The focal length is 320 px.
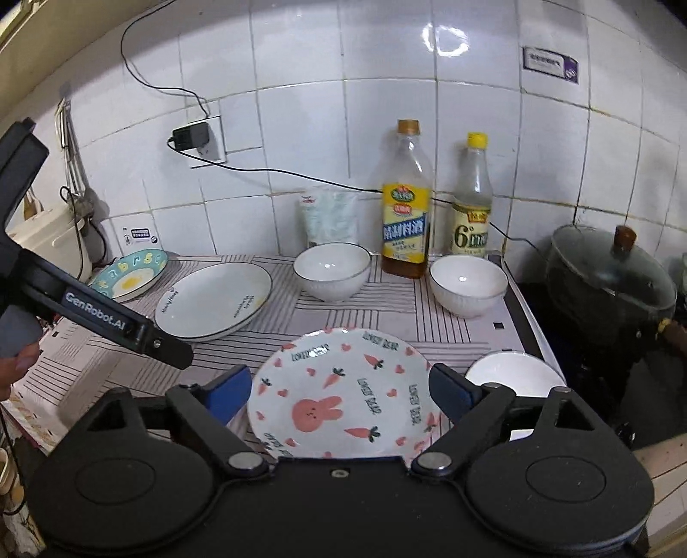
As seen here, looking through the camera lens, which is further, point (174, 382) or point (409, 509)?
point (174, 382)

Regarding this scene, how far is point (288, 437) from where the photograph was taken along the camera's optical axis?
0.998 feet

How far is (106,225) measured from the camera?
65.7cm

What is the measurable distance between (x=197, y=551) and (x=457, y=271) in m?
0.505

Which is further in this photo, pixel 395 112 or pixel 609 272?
pixel 395 112

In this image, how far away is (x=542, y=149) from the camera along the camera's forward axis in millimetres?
450

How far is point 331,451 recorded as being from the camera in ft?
0.950

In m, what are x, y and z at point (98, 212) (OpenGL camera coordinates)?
(-0.633, 0.221, -0.637)

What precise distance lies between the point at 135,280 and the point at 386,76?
2.115 ft

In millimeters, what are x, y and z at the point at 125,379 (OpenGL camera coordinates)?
(-312, -120, -377)

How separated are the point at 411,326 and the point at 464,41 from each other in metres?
0.478

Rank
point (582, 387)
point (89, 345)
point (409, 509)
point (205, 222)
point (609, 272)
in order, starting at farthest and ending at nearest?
point (205, 222) > point (89, 345) > point (582, 387) > point (609, 272) > point (409, 509)

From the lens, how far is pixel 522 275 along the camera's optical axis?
606mm

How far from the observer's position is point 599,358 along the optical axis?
0.371 metres

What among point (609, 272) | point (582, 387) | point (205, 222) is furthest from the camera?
point (205, 222)

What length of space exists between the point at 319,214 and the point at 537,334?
1.344 feet

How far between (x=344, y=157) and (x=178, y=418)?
0.529 m

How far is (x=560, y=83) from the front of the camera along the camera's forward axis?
1.199 ft

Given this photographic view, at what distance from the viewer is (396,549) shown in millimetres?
36

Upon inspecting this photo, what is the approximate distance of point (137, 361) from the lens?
40.6 centimetres

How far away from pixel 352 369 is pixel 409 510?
1.105 feet

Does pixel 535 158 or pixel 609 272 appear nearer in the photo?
pixel 609 272

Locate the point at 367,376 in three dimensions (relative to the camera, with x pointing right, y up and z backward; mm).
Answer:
(33, -93, -368)
